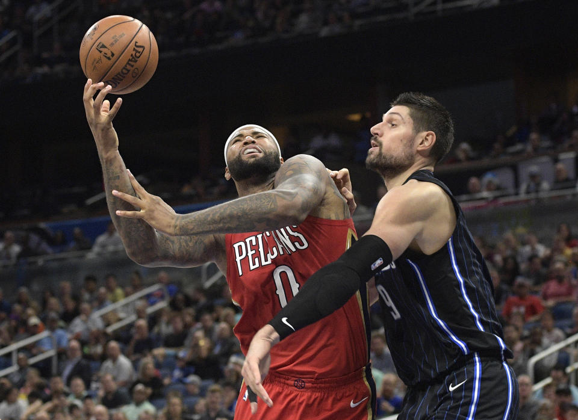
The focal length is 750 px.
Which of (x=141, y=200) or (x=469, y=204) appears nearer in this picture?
(x=141, y=200)

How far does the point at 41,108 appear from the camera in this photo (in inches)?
772

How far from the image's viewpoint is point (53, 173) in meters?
23.9

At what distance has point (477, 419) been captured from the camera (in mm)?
2971

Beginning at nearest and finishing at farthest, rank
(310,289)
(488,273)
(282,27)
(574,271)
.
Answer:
(310,289)
(488,273)
(574,271)
(282,27)

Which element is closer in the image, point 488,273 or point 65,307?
point 488,273

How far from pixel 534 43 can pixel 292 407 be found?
14116 mm

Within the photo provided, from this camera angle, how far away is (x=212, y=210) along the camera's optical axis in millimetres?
3236

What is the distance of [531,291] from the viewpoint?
10828 millimetres

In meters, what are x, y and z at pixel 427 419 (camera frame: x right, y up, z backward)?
(0.57, -0.86, -3.07)

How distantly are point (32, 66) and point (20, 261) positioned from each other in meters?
5.70

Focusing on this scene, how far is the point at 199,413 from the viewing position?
9859 millimetres

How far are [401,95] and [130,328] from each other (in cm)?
1122

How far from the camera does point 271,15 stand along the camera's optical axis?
18.3 metres

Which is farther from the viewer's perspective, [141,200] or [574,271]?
[574,271]

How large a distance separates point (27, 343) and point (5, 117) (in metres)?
8.90

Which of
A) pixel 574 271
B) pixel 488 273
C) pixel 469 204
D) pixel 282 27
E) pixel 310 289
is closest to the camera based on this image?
pixel 310 289

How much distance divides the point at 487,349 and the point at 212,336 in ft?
29.3

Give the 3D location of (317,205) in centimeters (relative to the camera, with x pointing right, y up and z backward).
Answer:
(14, 2, -379)

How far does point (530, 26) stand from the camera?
1571 centimetres

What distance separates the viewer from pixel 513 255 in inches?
443

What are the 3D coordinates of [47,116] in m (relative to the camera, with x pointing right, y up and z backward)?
(-6.37, 2.47, -19.78)

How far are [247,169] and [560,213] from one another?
33.1 feet
